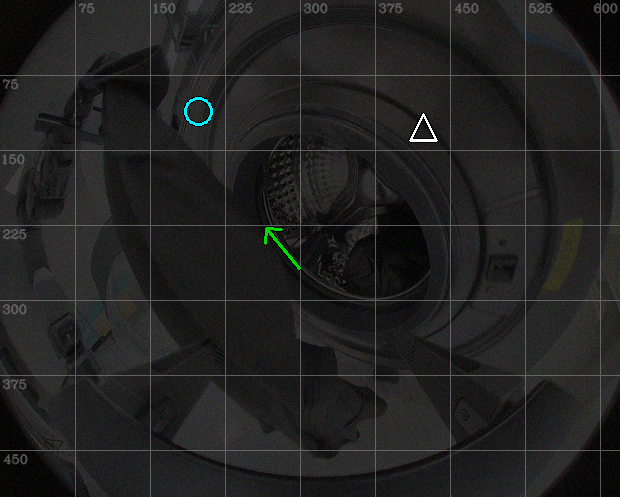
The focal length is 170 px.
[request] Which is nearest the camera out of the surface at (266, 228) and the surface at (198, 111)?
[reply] The surface at (198, 111).
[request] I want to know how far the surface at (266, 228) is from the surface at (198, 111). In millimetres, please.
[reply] Around 230 millimetres.
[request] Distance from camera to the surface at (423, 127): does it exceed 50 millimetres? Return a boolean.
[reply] True
